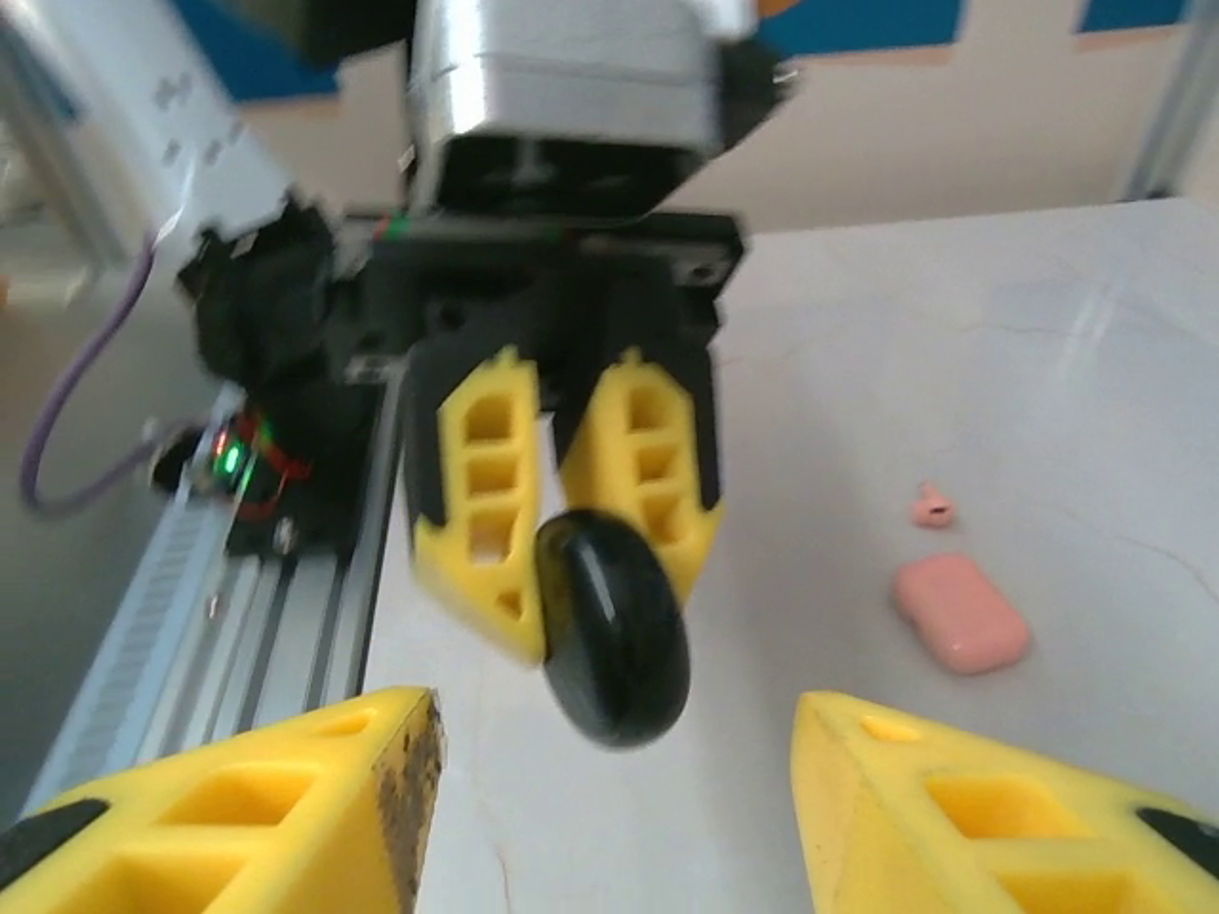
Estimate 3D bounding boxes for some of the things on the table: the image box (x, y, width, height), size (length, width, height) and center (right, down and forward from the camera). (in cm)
- pink earbud case: [895, 554, 135, 120]; [5.4, 4.2, 2.0]; [16.1, 7.6, 34.8] cm

